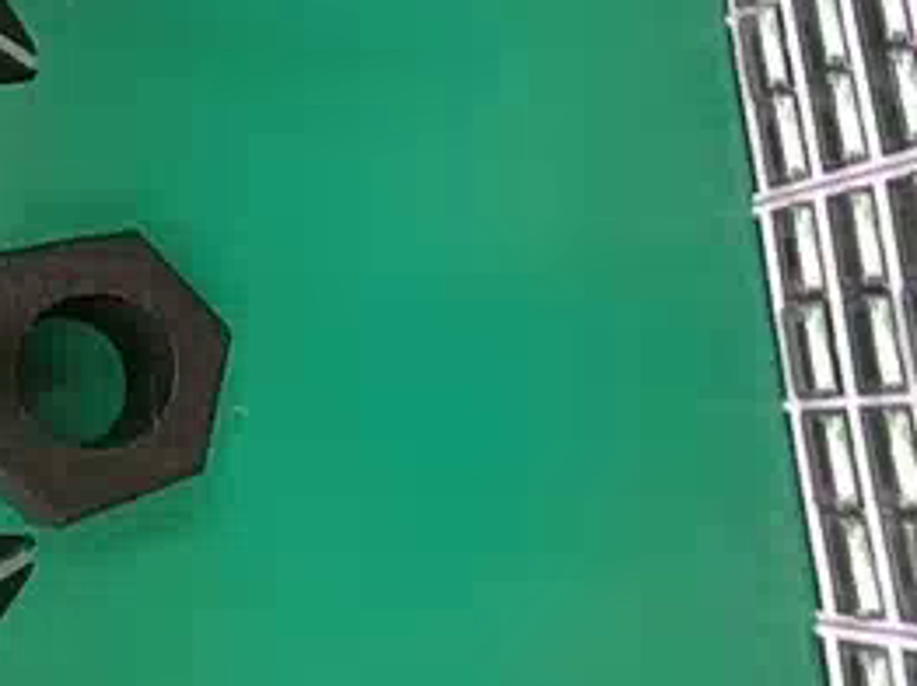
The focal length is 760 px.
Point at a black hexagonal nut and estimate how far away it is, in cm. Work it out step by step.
Position in the image: (103, 281)
Opposite edges: (43, 523), (100, 239)
Apparent span = sqrt((100 - 43)^2 + (523 - 239)^2) = 290 px
Real span: about 8.9 cm
Distance = focal length * real span / apparent span = 760 * 8.9 / 290 = 23.3 cm
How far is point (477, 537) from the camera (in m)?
0.39
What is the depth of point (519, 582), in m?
0.40
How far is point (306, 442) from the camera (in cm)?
33.6
